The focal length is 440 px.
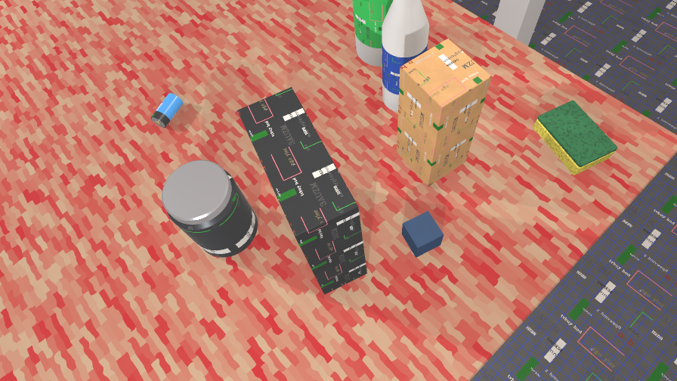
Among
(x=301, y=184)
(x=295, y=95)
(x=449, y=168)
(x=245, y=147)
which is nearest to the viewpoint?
(x=301, y=184)

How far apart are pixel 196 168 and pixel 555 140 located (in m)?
0.470

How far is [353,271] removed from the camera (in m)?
0.527

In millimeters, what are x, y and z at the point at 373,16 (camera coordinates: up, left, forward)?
(248, -50, 627)

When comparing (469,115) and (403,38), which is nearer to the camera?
(469,115)

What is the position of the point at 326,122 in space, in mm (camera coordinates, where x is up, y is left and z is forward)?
(103, 19, 674)

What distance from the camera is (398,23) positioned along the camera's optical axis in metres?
0.532

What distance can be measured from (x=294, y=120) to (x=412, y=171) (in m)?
0.245

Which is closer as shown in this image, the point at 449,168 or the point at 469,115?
the point at 469,115

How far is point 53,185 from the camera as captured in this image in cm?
67.0

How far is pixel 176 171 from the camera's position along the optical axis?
0.512 metres

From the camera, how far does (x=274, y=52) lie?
0.752 m

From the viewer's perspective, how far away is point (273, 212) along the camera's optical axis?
0.613 m

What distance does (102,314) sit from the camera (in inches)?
22.43

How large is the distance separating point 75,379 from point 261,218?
295 millimetres

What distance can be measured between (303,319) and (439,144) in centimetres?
26.8

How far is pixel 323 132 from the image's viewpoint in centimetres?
66.6
